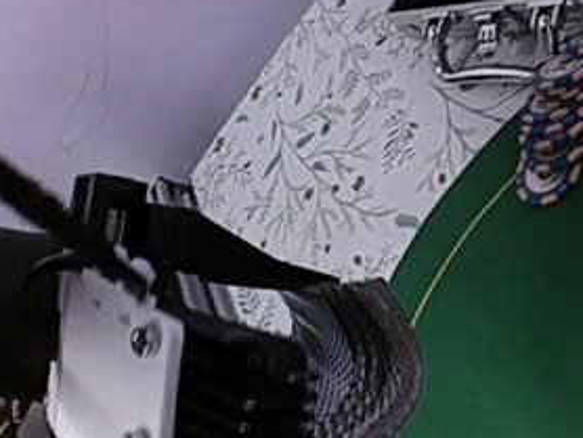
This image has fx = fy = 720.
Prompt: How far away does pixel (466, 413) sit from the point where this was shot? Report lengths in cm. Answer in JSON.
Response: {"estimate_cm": 34}

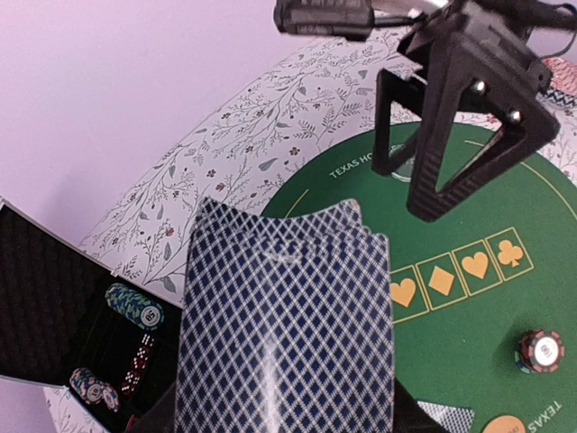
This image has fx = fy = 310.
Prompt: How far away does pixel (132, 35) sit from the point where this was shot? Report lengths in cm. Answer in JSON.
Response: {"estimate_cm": 40}

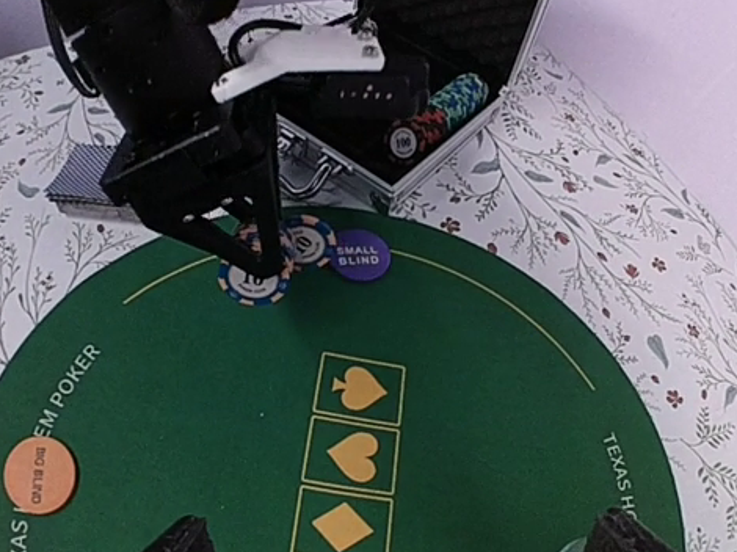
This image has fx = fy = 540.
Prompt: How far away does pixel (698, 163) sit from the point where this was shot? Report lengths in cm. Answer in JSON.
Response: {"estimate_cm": 52}

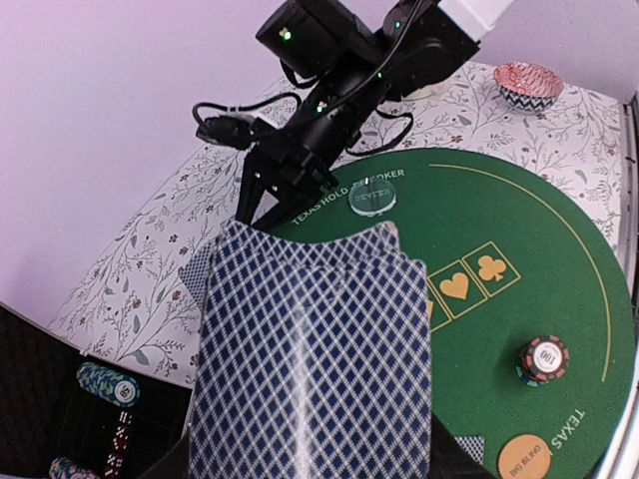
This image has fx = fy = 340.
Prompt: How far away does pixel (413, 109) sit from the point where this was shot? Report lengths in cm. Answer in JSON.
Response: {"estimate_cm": 53}

